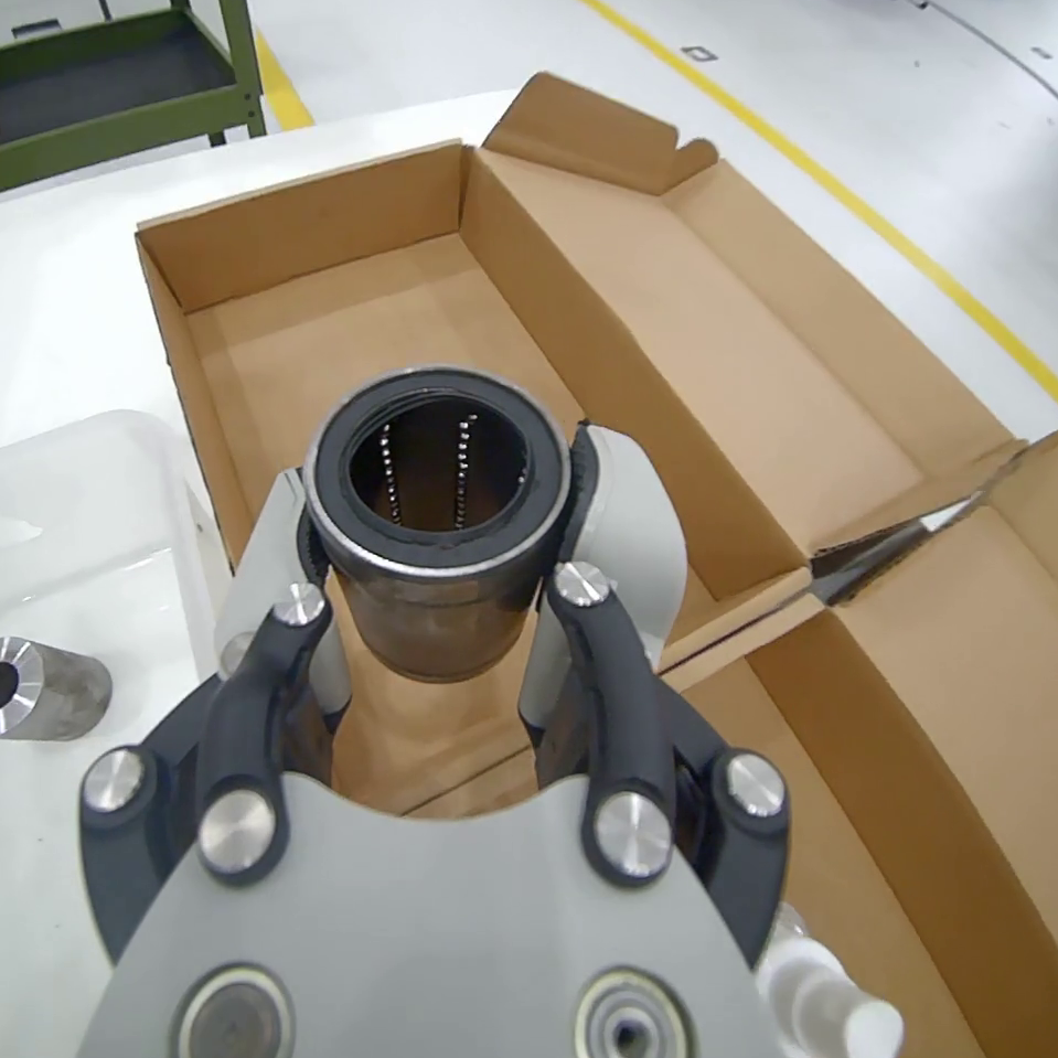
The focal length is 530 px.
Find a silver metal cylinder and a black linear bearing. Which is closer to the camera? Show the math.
Silver metal cylinder: at (31, 690), depth ≈ 19.4 cm
Black linear bearing: at (438, 560), depth ≈ 9.6 cm
Compare the depths: 9.6 < 19.4
Answer: black linear bearing
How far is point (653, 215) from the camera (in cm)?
39.9
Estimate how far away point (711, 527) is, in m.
0.251
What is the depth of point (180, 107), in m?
0.727
